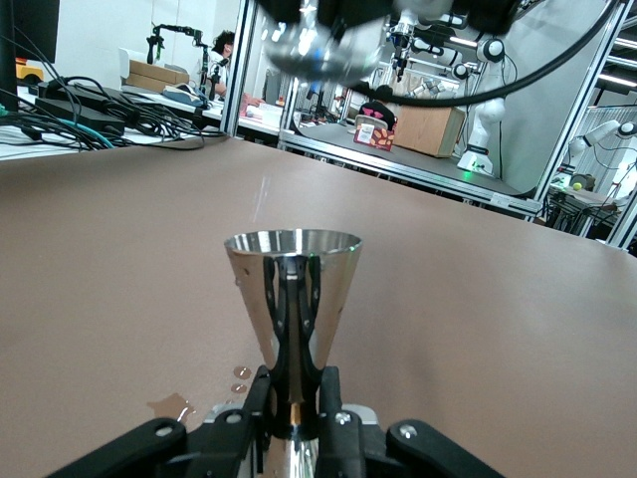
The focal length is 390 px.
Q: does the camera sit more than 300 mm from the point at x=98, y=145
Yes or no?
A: Yes.
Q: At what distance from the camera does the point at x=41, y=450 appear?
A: 174 mm.
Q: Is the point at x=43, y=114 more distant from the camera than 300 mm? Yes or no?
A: Yes.
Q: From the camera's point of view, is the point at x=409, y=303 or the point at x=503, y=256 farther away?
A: The point at x=503, y=256.
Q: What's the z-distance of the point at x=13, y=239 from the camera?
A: 334 mm.
